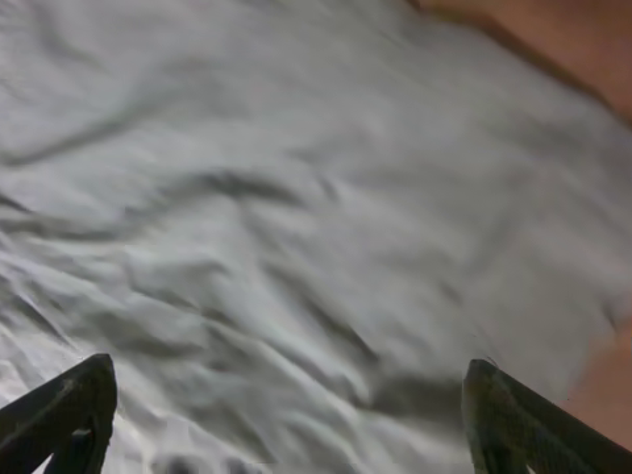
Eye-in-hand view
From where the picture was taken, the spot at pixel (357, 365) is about 27.9cm away.
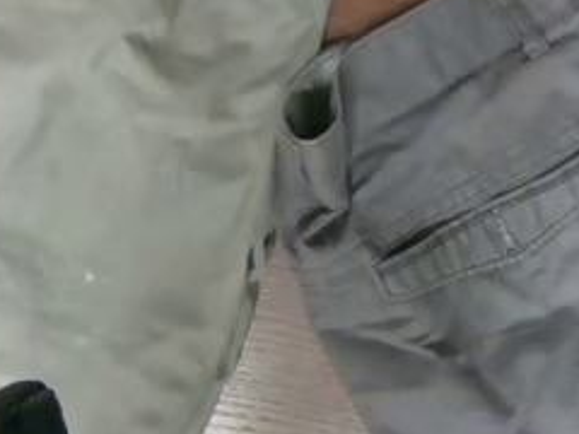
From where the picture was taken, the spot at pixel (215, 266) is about 35.5cm away.
